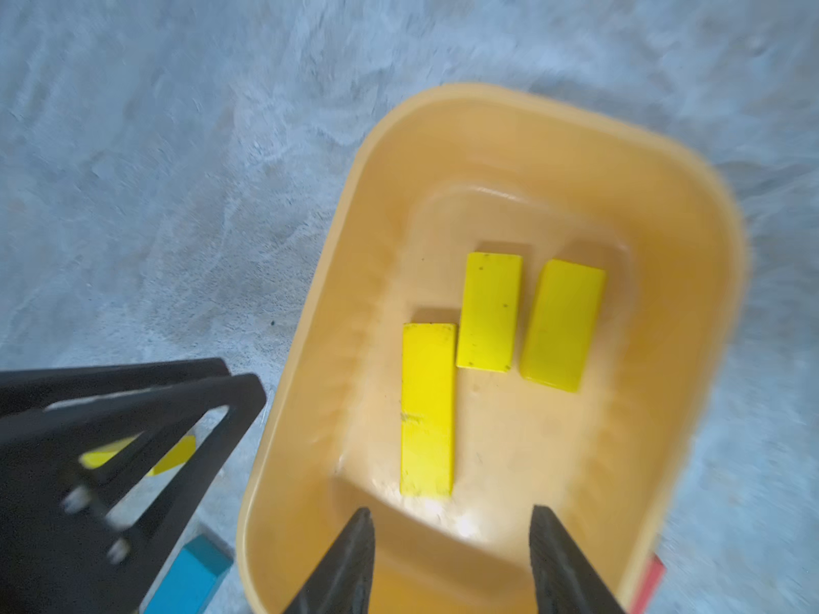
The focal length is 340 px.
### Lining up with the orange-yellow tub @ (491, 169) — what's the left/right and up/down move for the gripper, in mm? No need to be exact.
18 right / 72 up

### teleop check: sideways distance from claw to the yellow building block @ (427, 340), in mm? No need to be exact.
17 left

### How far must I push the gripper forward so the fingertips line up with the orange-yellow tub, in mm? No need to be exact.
139

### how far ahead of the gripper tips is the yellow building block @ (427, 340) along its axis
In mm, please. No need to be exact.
105

